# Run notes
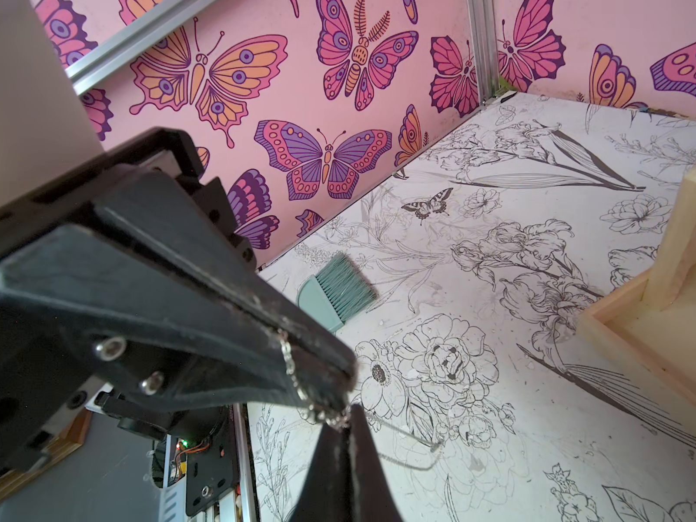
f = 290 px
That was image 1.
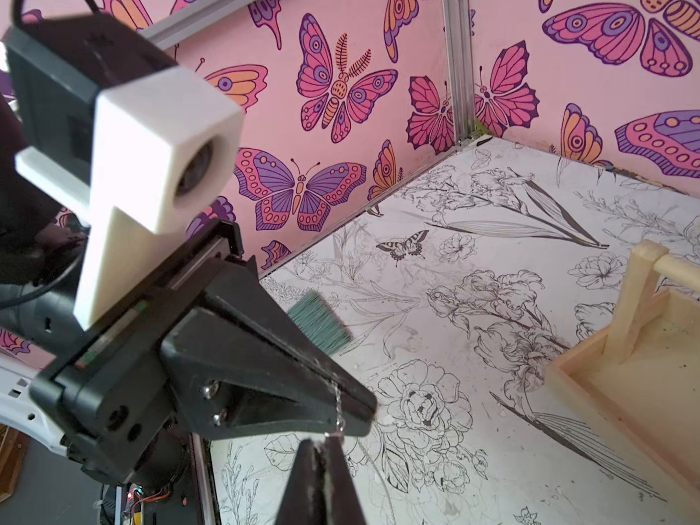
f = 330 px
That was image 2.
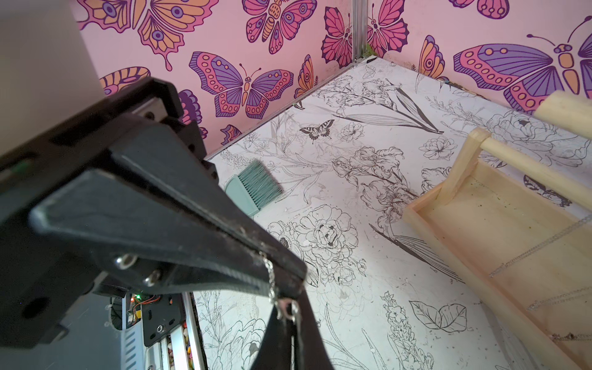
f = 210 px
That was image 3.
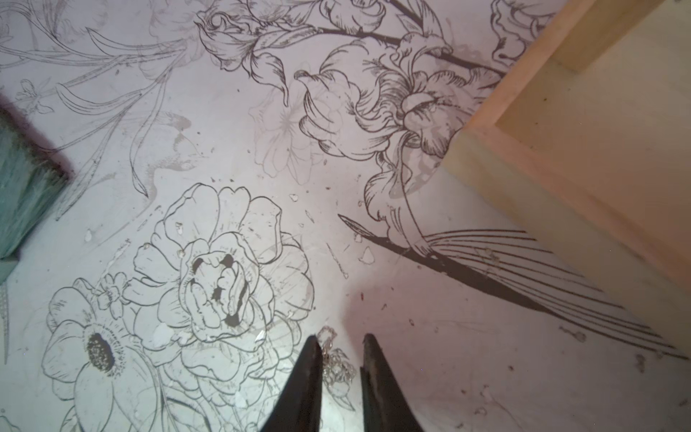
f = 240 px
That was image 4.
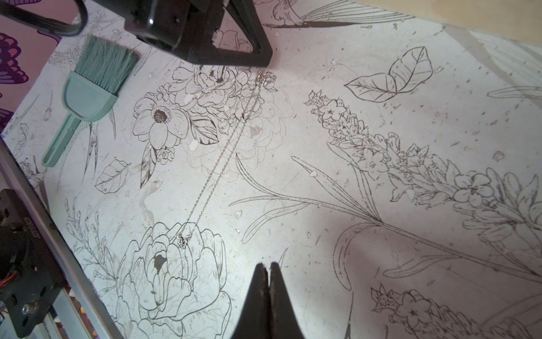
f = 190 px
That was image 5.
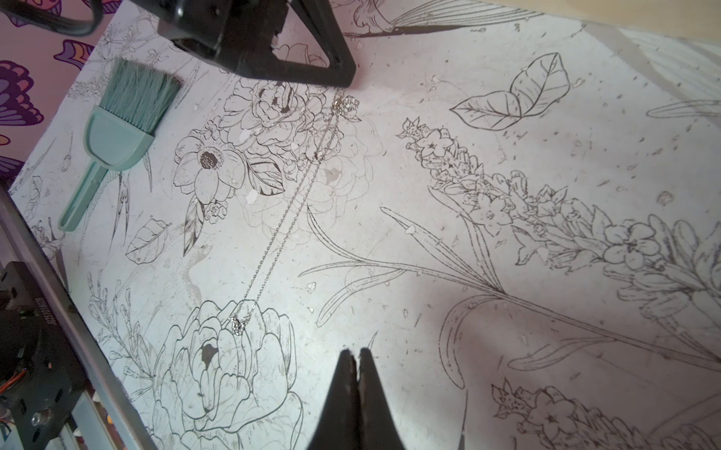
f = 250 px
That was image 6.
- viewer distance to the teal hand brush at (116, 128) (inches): 11.2
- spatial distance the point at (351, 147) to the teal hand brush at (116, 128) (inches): 11.2
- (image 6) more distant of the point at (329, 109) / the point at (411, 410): point at (329, 109)
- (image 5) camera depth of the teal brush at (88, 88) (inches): 11.0
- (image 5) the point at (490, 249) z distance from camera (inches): 4.7
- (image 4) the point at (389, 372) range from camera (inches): 2.9
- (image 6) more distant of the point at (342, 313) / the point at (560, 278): point at (342, 313)
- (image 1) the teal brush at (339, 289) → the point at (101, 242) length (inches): 15.9
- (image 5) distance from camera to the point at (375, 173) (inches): 5.8
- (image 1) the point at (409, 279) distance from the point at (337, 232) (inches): 7.7
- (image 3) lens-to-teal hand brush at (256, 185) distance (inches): 18.5
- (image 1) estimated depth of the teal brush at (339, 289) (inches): 18.4
